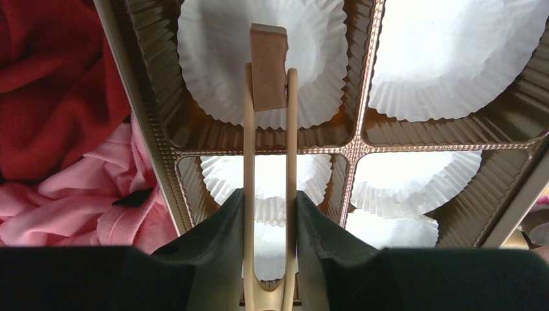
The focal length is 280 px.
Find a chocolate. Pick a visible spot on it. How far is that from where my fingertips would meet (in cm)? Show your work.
Where the fingertips would meet: pixel (271, 193), depth ≈ 14.9 cm
Chocolate: pixel (267, 35), depth ≈ 11.0 cm
Forward = object depth - fingertip depth = 11.0 - 14.9 = -3.9 cm
Right of the fingertips ≈ -0.1 cm
Down from the fingertips ≈ -6.7 cm
Total distance = √(forward² + right² + down²) = √((-3.9)² + (-0.1)² + (-6.7)²) = 7.8 cm
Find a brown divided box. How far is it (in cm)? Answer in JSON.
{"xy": [504, 129], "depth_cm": 14.7}
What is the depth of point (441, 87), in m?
0.162
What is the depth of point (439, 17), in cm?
14.2
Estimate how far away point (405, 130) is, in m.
0.149
